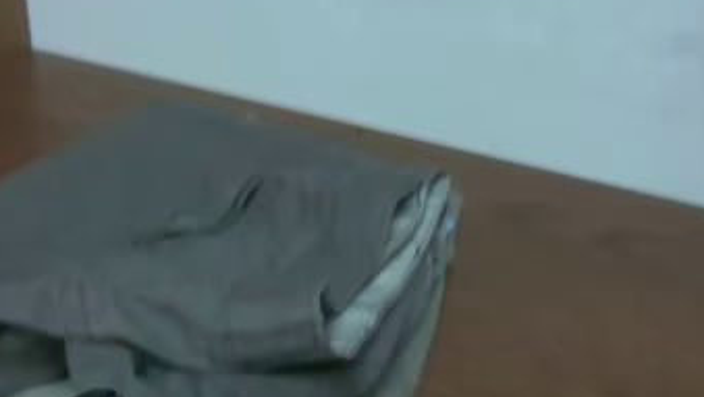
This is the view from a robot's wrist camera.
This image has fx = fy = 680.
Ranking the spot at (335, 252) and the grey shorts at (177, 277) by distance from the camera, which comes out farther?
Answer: The spot at (335, 252) is farther.
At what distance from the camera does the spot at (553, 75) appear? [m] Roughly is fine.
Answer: 0.59 m from the camera.
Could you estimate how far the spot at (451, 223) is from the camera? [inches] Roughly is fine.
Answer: That's 19 in.
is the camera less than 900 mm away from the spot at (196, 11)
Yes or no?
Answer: yes
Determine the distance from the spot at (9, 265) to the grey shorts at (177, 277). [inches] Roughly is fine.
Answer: Around 3 in, point to point.
